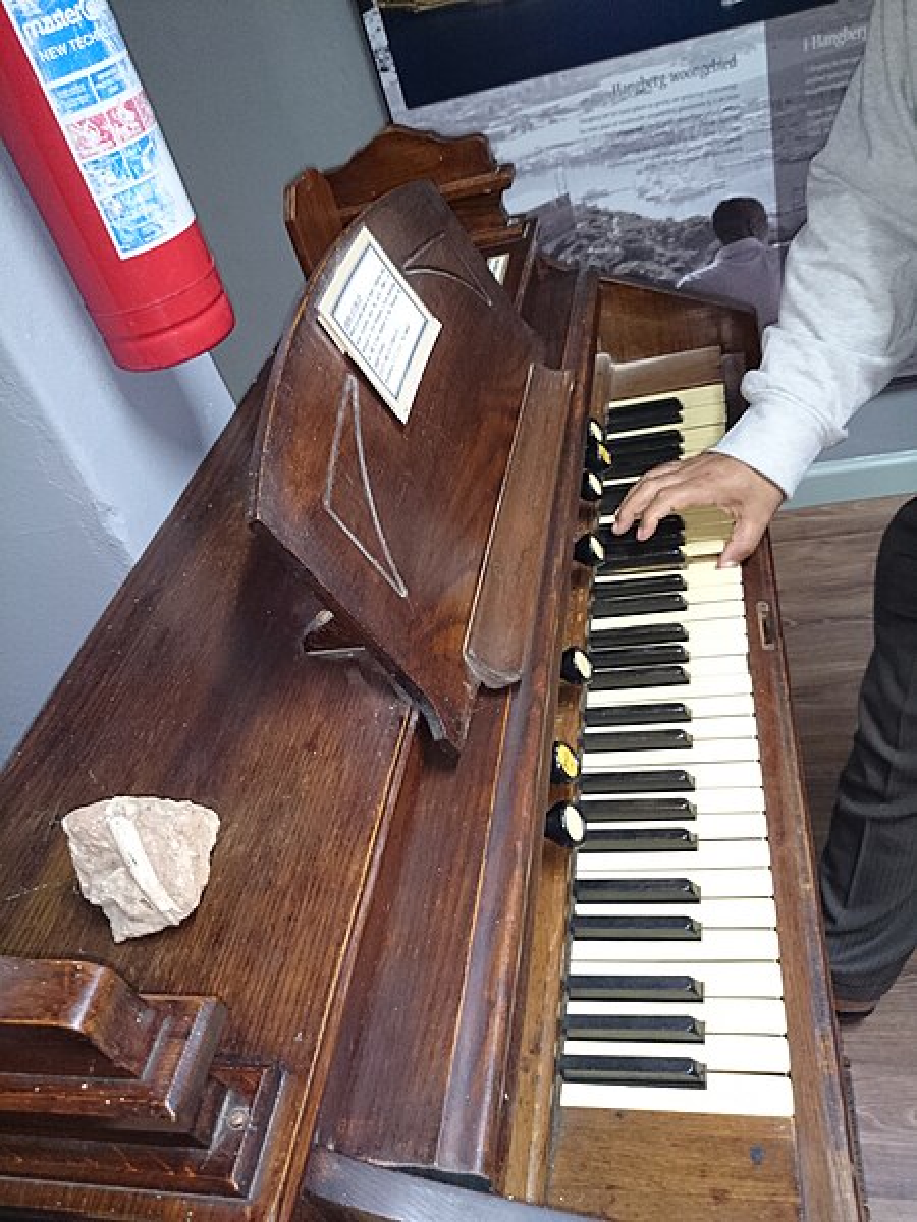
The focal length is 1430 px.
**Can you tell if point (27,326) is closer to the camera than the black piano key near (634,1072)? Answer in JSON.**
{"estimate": false}

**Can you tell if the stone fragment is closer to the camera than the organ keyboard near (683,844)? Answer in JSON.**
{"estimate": true}

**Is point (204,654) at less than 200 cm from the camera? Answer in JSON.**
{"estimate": true}

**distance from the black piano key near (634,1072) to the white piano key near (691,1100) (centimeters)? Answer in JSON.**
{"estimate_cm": 3.8}

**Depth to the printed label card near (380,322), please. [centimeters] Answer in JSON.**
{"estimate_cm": 97.0}

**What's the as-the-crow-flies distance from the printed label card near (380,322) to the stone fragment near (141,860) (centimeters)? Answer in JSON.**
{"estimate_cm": 39.8}

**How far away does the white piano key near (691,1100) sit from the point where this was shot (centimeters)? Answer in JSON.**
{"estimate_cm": 88.5}

